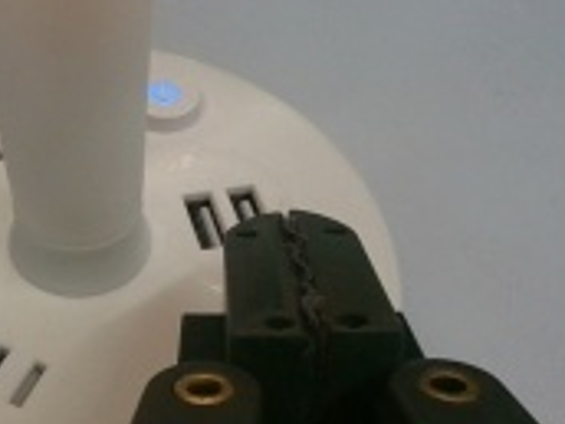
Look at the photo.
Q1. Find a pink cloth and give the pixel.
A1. not visible

Q2. white stem visible? Write 1 for yes and 0 for no.
A2. 1

Q3. Locate any USB ports and estimate the distance from the camera (cm).
A3. x=208, y=218, 13.1 centimeters

Q4. Point to a lit blue button.
A4. x=169, y=96

Q5. Let me know the depth of the surface at x=11, y=90. (in cm) Digits only.
A5. 8.7

